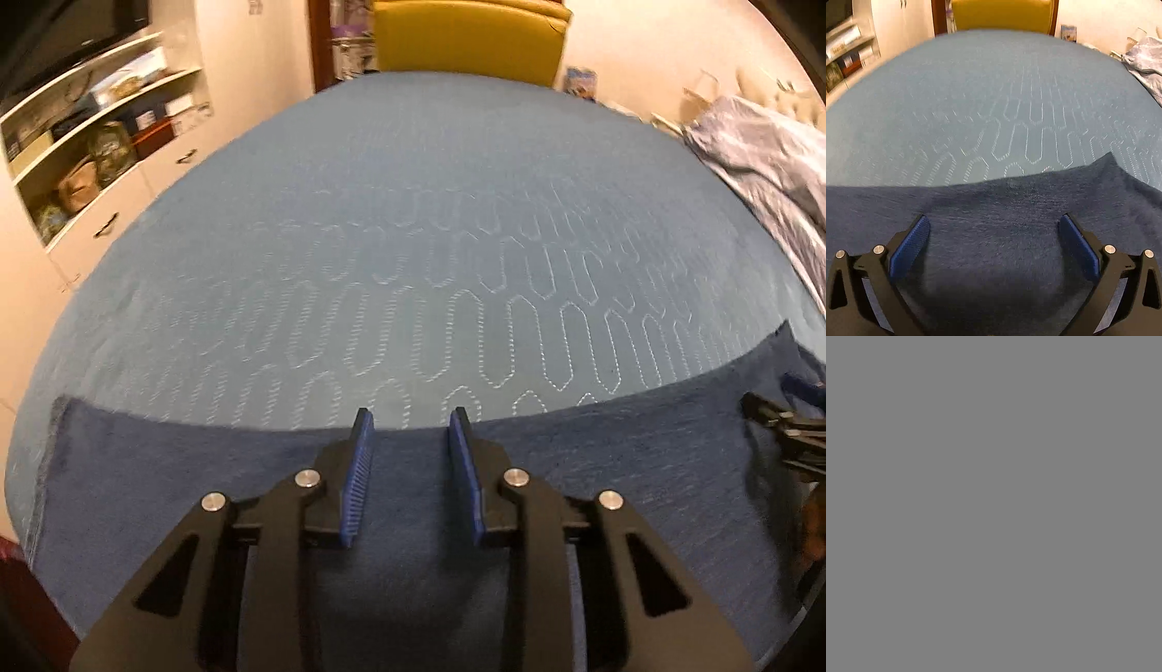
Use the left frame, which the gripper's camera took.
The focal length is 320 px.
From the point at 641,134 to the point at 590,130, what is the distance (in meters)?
0.338

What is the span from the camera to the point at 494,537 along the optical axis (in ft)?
0.210

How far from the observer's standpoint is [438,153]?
399mm

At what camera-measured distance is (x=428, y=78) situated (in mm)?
826

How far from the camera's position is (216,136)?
39.64 inches

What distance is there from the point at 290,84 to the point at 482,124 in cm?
155.3

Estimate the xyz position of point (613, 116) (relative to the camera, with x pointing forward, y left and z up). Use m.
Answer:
(0.734, -0.723, 0.789)

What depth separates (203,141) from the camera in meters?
0.949

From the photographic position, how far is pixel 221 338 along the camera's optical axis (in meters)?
0.197

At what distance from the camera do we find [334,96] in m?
0.680

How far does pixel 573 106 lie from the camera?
27.96 inches

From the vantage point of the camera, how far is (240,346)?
0.195m

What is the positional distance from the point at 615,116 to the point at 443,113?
743mm

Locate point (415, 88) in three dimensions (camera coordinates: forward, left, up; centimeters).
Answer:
(70.2, -1.2, 71.8)

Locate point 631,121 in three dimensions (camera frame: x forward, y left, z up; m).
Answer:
(0.756, -0.839, 0.825)
